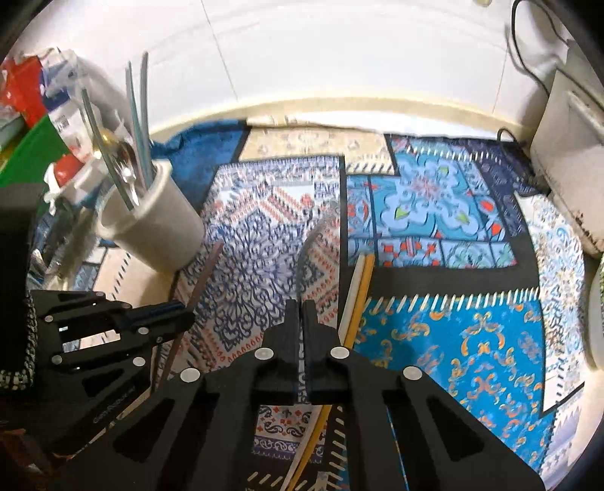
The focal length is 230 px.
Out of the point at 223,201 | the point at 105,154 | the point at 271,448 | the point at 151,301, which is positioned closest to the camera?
the point at 271,448

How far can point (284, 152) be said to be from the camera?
0.297 metres

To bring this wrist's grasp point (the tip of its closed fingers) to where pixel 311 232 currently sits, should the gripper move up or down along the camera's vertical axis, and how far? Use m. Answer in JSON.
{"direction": "up", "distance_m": 0.054}

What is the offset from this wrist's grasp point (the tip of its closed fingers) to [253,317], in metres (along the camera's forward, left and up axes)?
(0.065, 0.037, -0.022)

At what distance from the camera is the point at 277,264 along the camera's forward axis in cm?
21.6

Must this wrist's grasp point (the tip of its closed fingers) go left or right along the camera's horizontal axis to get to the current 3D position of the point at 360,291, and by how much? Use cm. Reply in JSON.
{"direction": "right", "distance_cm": 5.3}

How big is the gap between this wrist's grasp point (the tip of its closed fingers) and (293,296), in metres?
0.069

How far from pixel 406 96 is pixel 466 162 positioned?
13.6 centimetres

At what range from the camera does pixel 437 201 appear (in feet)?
0.717

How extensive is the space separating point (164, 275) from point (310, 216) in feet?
0.576

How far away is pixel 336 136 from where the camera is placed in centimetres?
29.7

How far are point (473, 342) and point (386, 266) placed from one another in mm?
110

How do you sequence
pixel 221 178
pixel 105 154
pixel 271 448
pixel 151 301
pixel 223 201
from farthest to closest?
pixel 221 178 → pixel 223 201 → pixel 151 301 → pixel 105 154 → pixel 271 448

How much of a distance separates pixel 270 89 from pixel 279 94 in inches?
0.67

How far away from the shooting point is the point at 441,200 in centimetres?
21.8

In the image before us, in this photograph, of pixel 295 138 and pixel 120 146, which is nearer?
pixel 120 146

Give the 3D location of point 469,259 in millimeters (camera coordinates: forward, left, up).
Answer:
(181, -170, -9)

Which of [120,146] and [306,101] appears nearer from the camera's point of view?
[120,146]

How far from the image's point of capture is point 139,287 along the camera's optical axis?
0.759ft

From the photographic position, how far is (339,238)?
218 mm

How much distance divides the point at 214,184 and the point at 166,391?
10.92 inches

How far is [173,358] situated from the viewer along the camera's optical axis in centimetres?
18.4

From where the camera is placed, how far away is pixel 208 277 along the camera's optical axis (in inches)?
8.72

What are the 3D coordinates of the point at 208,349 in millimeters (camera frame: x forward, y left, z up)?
(185, 77, -89)

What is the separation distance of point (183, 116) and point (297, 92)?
0.704 ft

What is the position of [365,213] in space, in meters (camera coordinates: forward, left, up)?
(0.226, -0.071, 0.036)
